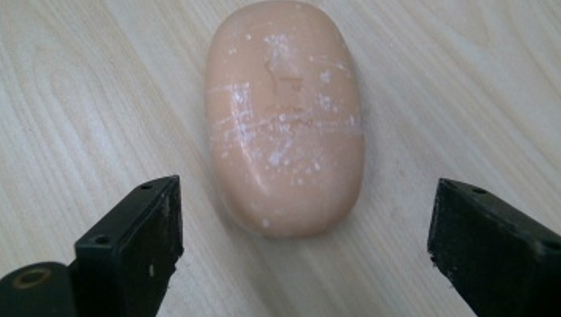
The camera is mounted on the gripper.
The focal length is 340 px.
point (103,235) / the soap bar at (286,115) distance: 7.0 cm.
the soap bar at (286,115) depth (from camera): 11.7 cm.
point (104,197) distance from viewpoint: 13.9 cm.
